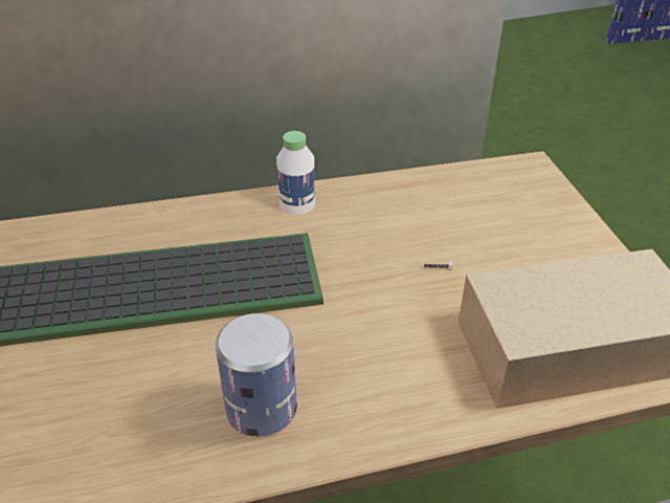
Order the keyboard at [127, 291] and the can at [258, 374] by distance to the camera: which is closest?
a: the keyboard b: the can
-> b
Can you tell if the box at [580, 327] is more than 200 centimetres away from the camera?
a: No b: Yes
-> a
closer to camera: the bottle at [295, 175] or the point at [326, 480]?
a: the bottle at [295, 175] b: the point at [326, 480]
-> b
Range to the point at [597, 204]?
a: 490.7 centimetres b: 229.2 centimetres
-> b
